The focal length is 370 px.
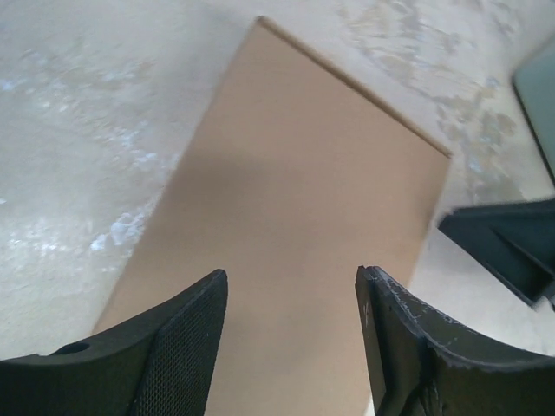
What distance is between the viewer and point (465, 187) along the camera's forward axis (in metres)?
0.375

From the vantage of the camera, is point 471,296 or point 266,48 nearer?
point 266,48

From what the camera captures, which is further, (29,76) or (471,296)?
(471,296)

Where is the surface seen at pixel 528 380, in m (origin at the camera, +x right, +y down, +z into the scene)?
(0.031, 0.021, 0.042)

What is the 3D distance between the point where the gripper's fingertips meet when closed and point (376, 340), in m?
0.045

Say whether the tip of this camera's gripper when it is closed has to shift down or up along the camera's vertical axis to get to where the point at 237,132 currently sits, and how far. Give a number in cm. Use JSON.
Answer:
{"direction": "up", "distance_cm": 7.1}

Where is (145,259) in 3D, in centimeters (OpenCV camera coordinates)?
(-7.2, 2.8, 21.2)

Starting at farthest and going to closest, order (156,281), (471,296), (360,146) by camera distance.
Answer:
(471,296) > (360,146) > (156,281)

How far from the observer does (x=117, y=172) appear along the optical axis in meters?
0.259

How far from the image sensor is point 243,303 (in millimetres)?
224

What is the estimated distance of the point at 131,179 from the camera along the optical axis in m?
0.262

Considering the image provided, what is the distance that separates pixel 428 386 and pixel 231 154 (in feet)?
0.587

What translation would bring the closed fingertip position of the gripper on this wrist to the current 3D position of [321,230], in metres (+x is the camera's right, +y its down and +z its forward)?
(0.021, -0.011, 0.094)

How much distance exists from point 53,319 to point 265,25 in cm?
22.4

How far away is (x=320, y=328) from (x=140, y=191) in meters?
0.152

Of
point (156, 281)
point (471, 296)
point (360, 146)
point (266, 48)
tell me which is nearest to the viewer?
point (156, 281)

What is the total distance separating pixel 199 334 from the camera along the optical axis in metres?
0.107

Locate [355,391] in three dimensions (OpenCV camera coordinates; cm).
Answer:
(5.4, 12.6, 24.9)

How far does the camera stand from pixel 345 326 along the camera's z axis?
248mm

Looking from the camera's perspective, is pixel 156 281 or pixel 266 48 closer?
pixel 156 281

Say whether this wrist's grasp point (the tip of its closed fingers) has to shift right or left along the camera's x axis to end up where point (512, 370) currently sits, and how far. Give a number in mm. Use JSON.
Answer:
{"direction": "right", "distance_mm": 20}

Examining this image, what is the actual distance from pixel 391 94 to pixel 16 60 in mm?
284

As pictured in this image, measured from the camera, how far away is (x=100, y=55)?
0.258 meters

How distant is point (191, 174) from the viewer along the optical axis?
0.217 m

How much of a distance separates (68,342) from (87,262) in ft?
0.166

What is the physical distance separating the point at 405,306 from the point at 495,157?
1.225ft

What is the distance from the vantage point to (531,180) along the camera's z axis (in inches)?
16.36
